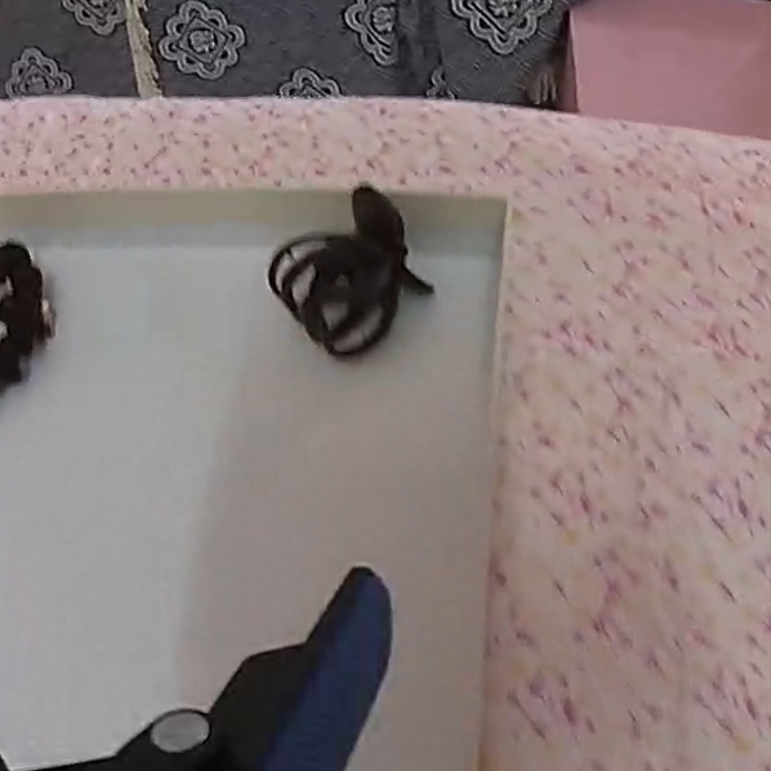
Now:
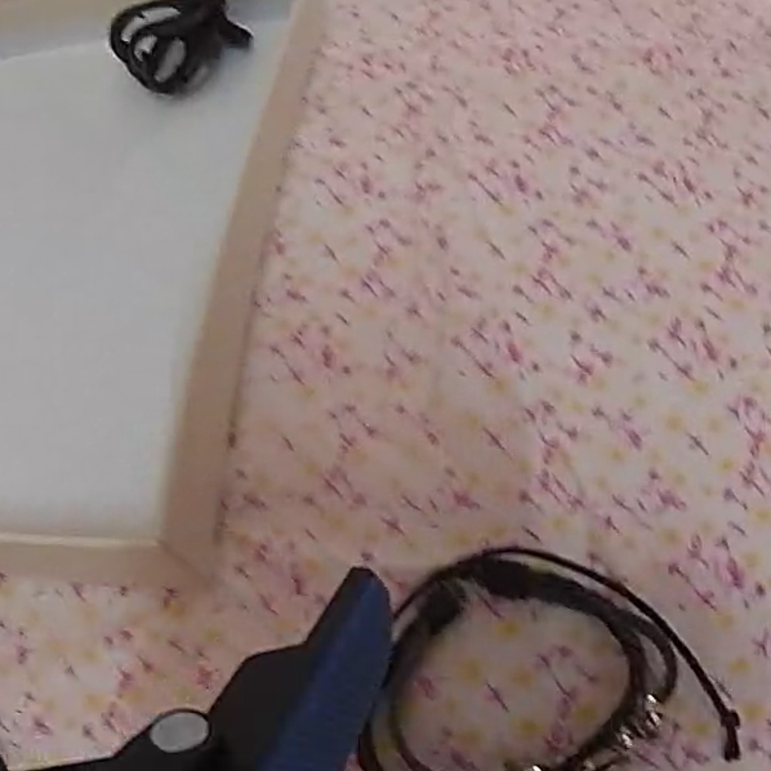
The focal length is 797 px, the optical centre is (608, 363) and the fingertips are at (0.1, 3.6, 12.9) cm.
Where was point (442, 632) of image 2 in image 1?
out of view
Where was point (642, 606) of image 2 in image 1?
out of view
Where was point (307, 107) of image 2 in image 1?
[508, 389]
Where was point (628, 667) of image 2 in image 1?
out of view
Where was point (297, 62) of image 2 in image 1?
[496, 332]
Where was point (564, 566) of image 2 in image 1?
out of view
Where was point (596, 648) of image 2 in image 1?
out of view
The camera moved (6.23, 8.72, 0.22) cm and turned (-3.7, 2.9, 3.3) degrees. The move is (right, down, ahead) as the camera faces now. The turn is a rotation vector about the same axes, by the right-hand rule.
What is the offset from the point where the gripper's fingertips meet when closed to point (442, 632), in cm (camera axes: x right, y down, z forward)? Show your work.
In image 1: out of view, so can't triangulate
Estimated depth ≈ 17.9 cm
Right of the camera ≈ -4.0 cm
Down from the camera ≈ 6.4 cm
Offset = (right, down, depth) − fingertips = (-4.0, 6.4, 17.9) − (0.1, 3.6, 12.9) = (-4.1, 2.8, 5.0) cm
Would the fingertips close on that exact spot? no
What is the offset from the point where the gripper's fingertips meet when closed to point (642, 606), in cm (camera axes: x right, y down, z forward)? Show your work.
In image 1: out of view, so can't triangulate
Estimated depth ≈ 18.0 cm
Right of the camera ≈ 0.8 cm
Down from the camera ≈ 5.7 cm
Offset = (right, down, depth) − fingertips = (0.8, 5.7, 18.0) − (0.1, 3.6, 12.9) = (0.7, 2.1, 5.1) cm
Would the fingertips close on that exact spot? no
